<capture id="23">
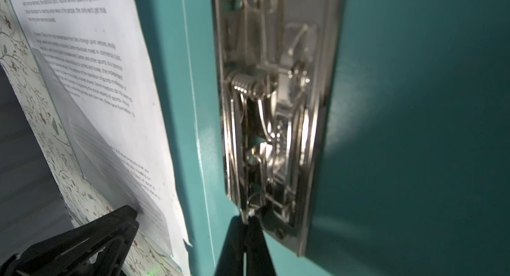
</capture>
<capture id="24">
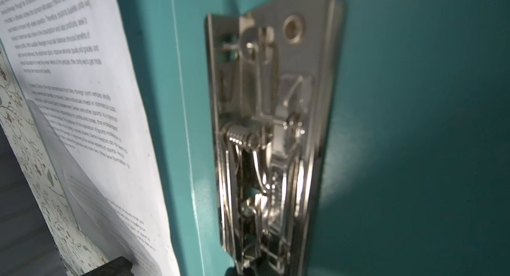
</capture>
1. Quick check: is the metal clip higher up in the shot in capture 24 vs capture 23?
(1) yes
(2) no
2
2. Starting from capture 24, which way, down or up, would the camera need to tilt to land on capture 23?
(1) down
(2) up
1
